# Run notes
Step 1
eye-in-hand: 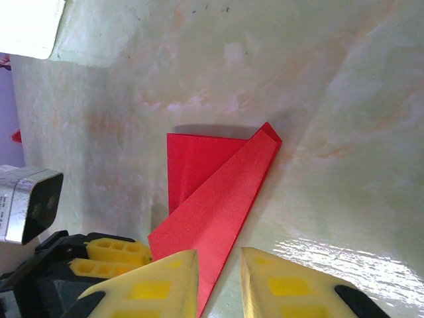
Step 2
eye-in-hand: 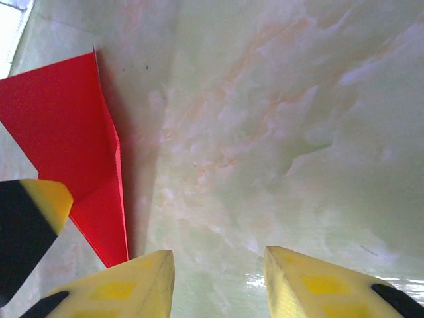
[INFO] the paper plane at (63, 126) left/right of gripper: Left
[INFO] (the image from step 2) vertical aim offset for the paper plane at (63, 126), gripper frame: Up 0.9cm
